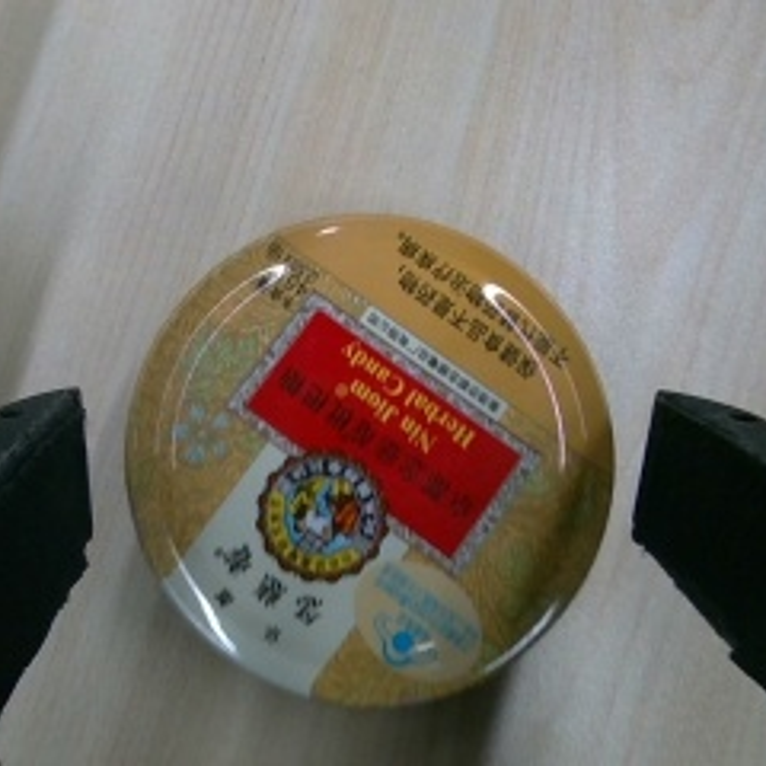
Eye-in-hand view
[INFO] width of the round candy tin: 0.07 metres
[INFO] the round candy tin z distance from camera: 0.10 metres
